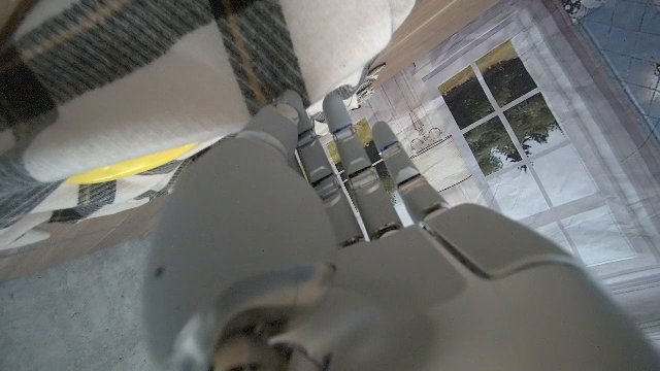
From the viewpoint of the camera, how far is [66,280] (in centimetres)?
65.2

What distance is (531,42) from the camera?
0.51 m

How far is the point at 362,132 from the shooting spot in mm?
678

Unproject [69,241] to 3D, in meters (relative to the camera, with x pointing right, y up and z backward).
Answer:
(-0.596, -0.109, -0.535)

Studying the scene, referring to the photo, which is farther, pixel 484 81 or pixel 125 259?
pixel 125 259

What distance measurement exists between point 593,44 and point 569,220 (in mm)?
341

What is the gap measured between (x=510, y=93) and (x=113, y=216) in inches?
37.70

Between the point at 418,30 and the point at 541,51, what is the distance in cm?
30.6

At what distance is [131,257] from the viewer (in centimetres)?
80.0

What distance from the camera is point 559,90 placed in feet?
1.64

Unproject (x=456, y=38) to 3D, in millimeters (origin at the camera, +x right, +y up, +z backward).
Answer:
(323, 344, -564)

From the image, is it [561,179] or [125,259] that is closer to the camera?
[561,179]

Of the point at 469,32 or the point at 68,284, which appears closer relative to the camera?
the point at 469,32

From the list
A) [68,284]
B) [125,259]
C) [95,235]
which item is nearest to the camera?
[95,235]

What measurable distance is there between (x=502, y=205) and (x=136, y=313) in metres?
1.12

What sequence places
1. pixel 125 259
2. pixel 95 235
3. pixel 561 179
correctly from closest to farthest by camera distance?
pixel 561 179 < pixel 95 235 < pixel 125 259

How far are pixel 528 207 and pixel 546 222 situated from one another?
0.04 metres

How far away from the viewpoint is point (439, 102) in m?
0.59

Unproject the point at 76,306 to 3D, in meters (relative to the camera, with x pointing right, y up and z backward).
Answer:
(-0.703, -0.301, -0.651)

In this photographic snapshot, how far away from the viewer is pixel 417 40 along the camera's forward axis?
486 millimetres

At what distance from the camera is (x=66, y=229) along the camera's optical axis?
47.0 cm

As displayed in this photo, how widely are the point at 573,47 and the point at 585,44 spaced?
18 mm

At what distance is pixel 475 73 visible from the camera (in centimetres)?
55.6
